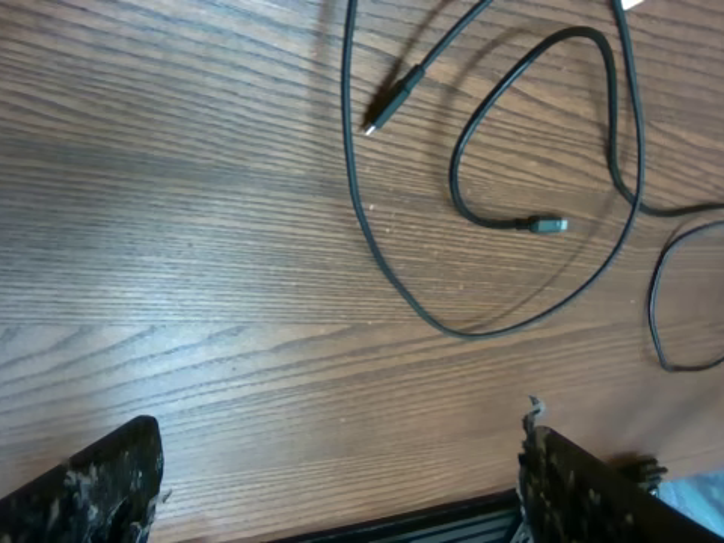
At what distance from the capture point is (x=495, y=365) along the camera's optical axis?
396 mm

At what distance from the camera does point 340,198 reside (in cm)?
26.7

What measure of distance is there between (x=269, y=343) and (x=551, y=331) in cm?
23.8

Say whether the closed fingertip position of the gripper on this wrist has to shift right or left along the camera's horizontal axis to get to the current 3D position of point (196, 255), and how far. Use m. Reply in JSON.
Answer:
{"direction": "left", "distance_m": 0.081}

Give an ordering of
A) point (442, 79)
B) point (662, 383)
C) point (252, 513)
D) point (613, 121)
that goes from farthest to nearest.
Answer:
point (662, 383), point (252, 513), point (613, 121), point (442, 79)

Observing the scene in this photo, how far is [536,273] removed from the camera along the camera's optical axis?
0.363m

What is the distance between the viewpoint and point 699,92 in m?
0.343

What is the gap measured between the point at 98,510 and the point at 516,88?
11.07 inches

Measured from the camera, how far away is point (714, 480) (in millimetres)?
942

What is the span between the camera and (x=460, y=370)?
0.380m

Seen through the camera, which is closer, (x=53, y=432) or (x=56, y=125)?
(x=56, y=125)

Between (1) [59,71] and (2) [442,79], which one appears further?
(2) [442,79]

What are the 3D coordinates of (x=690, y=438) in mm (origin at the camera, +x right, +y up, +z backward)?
(424, -216, -640)

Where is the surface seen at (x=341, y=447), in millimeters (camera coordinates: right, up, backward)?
(-16, -131, -366)

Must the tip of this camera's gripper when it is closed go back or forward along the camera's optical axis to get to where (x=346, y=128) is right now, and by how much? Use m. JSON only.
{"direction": "forward", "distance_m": 0.146}

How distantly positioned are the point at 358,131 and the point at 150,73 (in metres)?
0.101

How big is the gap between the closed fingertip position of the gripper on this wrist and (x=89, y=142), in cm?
18.0

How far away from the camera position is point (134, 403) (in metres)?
0.274

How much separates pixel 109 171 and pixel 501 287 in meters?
0.260

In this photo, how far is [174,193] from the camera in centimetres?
22.8

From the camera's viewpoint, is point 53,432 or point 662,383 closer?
point 53,432

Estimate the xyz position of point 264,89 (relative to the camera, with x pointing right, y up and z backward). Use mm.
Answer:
(-45, 84, -224)

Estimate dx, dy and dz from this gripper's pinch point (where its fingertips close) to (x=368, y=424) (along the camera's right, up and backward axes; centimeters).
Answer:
(0.8, -8.0, -27.0)

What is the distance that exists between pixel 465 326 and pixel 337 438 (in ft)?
0.408

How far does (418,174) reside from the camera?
28.0cm

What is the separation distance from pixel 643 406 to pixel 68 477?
0.602 meters

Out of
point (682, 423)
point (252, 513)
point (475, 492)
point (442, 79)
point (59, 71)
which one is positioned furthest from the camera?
point (682, 423)
